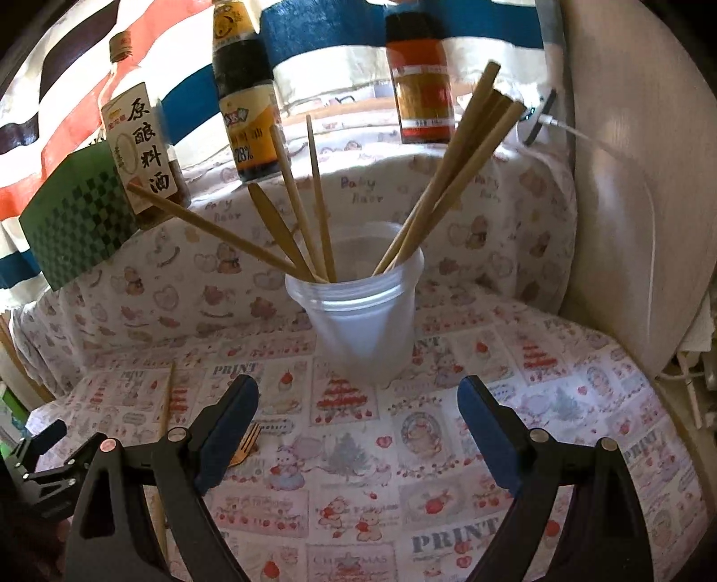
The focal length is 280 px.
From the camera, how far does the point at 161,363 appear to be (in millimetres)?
274

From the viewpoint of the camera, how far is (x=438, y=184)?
135mm

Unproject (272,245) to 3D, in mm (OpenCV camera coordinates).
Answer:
(-83, -55, 255)

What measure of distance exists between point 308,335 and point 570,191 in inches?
12.98

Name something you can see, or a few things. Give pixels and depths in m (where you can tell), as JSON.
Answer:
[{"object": "white cable", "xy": [551, 121]}, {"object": "pale wall", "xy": [635, 201]}, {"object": "wooden knife", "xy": [274, 221], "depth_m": 0.126}, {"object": "translucent plastic cup", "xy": [362, 321], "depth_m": 0.170}]

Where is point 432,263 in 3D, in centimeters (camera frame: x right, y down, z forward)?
(8.0, -4.2, 28.8)

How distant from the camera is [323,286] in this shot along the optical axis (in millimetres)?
155

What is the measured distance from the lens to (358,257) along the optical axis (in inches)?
9.24

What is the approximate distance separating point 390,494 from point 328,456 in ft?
0.17

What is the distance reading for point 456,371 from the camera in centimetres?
21.3

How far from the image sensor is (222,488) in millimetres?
153

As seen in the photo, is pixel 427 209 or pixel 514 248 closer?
pixel 427 209

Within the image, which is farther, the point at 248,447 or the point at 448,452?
the point at 248,447

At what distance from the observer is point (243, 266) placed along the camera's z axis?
26.2 cm

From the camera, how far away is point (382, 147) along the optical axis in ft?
0.87

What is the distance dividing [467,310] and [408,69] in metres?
0.26

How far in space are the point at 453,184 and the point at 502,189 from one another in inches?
5.64

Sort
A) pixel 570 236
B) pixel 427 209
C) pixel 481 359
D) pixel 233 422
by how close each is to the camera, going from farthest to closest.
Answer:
pixel 570 236
pixel 481 359
pixel 427 209
pixel 233 422
